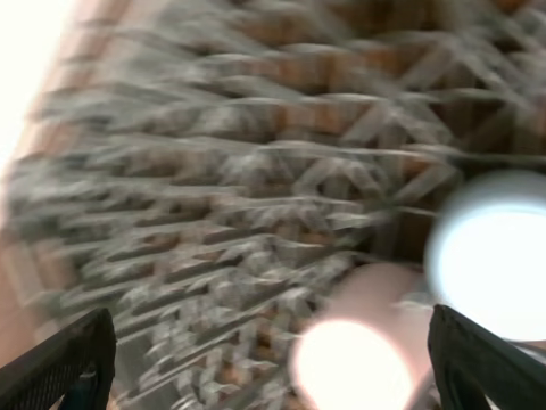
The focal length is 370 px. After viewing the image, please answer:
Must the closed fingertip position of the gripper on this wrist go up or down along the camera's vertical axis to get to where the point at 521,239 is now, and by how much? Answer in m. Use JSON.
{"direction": "up", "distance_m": 0.021}

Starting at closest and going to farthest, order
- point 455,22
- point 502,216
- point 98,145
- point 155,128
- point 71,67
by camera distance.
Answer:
point 502,216 < point 455,22 < point 71,67 < point 155,128 < point 98,145

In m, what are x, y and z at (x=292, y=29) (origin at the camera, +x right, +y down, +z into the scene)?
(0.016, -0.140, 0.293)

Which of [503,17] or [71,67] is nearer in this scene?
[503,17]

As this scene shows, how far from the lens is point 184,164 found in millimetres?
366

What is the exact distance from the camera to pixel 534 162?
0.699 ft

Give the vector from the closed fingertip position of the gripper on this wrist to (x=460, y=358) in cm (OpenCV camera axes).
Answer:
(4.2, 0.0, -1.2)

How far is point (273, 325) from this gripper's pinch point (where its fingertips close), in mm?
237

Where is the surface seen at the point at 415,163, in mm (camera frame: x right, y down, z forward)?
(95, -28, 246)

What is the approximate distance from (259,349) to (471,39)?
287 mm

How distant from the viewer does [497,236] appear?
141mm

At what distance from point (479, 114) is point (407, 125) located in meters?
0.043

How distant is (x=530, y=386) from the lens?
0.062 metres

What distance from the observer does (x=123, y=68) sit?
0.355 m

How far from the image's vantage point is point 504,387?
69 mm

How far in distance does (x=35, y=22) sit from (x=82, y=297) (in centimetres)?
31.1

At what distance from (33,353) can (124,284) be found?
1.238ft

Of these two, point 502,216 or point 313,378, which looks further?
point 313,378

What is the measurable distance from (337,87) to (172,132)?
0.583 ft

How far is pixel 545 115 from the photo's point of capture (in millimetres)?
209

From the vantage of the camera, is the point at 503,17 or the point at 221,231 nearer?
the point at 503,17

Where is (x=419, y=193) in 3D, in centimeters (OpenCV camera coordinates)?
(9.8, -0.8, 24.7)

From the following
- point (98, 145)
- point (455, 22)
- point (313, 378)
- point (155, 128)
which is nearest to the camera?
point (313, 378)

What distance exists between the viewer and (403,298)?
198 mm

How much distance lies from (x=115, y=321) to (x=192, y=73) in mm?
276

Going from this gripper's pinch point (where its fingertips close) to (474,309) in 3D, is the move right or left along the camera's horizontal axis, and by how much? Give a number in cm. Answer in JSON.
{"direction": "right", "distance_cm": 8.1}

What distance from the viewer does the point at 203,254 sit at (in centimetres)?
36.0
